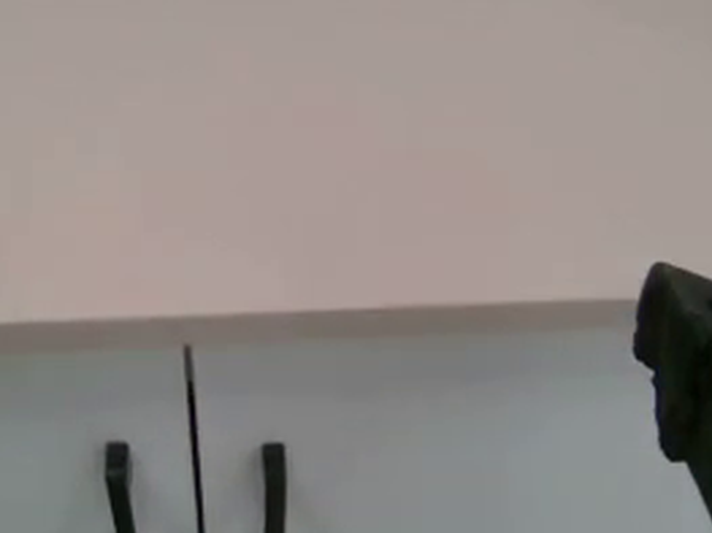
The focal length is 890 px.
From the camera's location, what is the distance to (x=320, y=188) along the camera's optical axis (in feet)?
1.474

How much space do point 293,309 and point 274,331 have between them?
0.045 feet

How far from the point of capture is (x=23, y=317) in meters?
0.363

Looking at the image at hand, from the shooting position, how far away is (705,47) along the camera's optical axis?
627 mm

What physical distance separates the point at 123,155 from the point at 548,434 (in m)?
0.262

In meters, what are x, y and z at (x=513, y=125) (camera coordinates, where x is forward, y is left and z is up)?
(0.516, -0.084, 0.078)

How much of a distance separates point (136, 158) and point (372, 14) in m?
0.240

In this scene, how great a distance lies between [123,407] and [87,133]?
15.1 centimetres

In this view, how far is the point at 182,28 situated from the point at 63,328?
0.282 metres

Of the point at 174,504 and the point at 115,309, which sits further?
the point at 174,504

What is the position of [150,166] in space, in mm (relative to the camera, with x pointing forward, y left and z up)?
(450, 108, 51)

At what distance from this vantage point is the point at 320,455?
1.501ft

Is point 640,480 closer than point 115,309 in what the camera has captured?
No

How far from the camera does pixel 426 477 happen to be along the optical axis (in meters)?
0.477

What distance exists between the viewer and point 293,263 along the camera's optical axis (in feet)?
1.323

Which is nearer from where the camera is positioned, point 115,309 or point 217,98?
point 115,309

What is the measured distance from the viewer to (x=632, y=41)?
622mm

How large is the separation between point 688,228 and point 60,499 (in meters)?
0.350

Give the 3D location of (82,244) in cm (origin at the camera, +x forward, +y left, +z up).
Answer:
(39.5, 12.7, 1.0)

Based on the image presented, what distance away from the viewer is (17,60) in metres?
0.524

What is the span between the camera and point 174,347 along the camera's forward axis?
1.266ft
